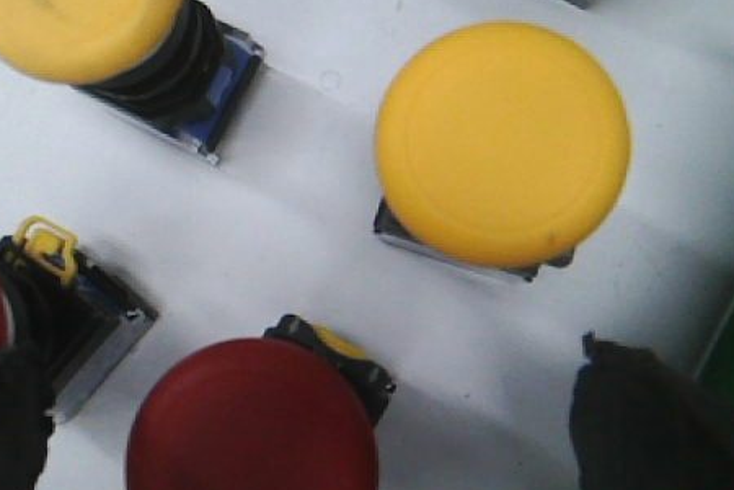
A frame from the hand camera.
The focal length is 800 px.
Prompt: Which side of the image has the red button near (x=253, y=459) in it, left or right?
Response: left

Prompt: Knock the yellow button near (x=503, y=144) into the red button near (x=253, y=459): which way does the red button near (x=253, y=459) go on camera, right or left?
Response: left

Prompt: Sharing only one half of the picture, right or left, which half would mostly leave out the yellow button near (x=503, y=144)?
Response: left

